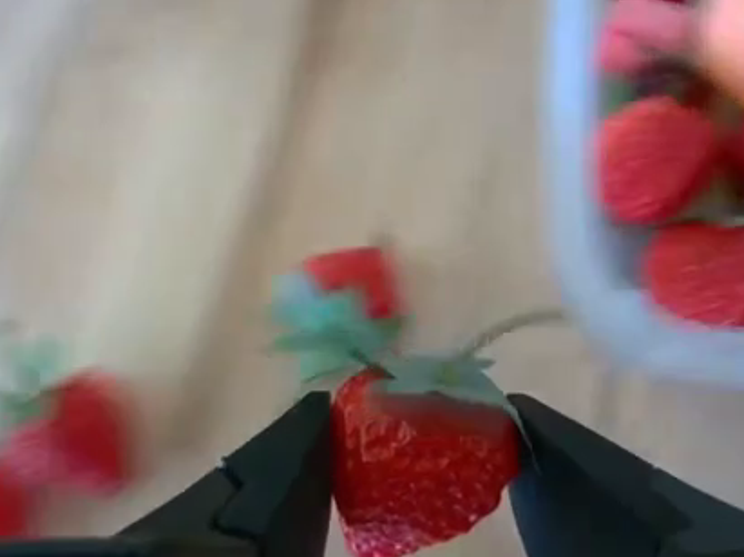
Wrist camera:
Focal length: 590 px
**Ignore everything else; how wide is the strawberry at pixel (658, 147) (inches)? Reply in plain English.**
Best guess: 1.1 in.

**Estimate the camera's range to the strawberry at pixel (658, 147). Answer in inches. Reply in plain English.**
It's about 5.8 in away.

